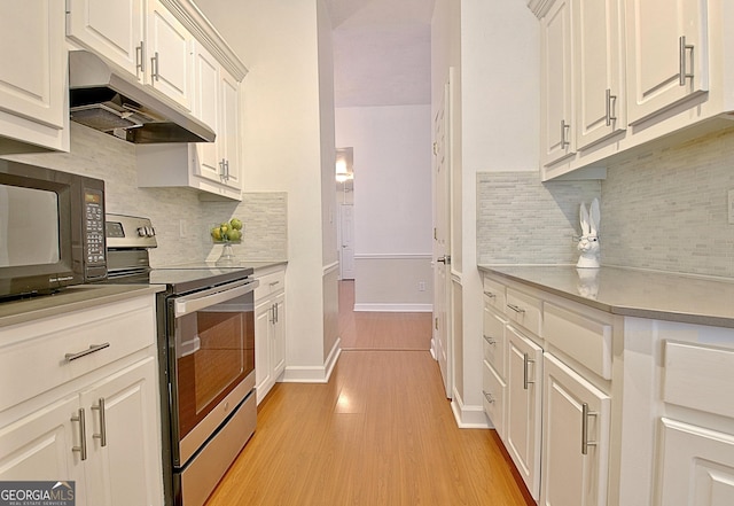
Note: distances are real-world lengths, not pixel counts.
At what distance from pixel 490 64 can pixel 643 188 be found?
992 millimetres

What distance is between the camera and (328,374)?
10.4 ft

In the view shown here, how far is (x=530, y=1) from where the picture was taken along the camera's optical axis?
2.15 metres

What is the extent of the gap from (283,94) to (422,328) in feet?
9.76

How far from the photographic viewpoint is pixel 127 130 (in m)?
2.01

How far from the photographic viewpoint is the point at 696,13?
3.58 feet

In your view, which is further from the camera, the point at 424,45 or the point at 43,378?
the point at 424,45

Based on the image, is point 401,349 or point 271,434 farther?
point 401,349

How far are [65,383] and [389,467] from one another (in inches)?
54.2

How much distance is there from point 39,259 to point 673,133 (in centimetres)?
184

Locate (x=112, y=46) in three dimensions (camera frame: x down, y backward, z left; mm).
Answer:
(-798, -1612, 982)

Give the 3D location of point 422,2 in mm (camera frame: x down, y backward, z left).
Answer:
(-2068, -3449, -460)

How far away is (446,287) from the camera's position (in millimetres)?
2801

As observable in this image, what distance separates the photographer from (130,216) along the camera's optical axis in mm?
2125

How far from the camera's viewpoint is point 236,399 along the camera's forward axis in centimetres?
199

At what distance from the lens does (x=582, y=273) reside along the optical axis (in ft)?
5.91

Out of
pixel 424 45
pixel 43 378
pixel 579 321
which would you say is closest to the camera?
pixel 43 378

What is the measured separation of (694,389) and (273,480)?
160 centimetres

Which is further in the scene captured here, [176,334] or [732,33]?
[176,334]

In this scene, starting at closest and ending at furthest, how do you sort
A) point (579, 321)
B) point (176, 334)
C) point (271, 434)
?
point (579, 321)
point (176, 334)
point (271, 434)

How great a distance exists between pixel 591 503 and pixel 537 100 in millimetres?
1898

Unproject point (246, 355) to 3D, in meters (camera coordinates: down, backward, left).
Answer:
(0.53, -2.16, 0.63)

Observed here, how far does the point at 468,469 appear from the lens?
186 cm
